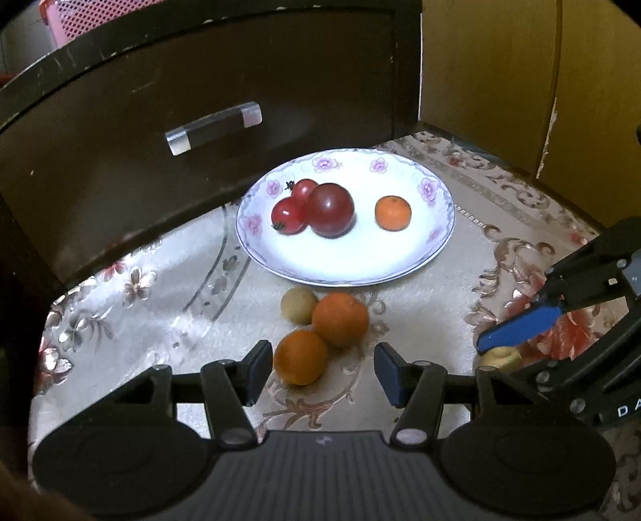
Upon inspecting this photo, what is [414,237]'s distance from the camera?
0.238m

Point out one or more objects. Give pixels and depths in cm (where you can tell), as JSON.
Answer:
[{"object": "small pale fruit", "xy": [298, 304], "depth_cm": 19.1}, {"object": "flowered plate", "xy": [400, 264]}]

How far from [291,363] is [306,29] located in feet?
0.969

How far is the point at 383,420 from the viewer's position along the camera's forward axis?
0.515ft

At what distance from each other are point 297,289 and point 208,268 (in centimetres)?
9.7

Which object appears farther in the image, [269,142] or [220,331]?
[269,142]

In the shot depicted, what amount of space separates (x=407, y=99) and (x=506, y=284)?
10.78 inches

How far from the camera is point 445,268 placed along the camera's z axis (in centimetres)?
22.5

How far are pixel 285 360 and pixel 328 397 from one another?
0.035m

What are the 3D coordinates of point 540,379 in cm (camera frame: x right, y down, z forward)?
(9.9, 4.6, 10.3)

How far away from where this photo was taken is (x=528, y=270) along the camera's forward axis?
212 millimetres

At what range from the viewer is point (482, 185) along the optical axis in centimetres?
29.4

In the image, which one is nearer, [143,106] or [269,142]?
[143,106]

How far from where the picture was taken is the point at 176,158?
9.60 inches

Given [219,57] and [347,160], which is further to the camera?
[347,160]

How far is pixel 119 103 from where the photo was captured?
178mm

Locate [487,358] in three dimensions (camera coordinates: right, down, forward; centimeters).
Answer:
(9.9, 4.8, 15.5)

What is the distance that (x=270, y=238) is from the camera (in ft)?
0.810
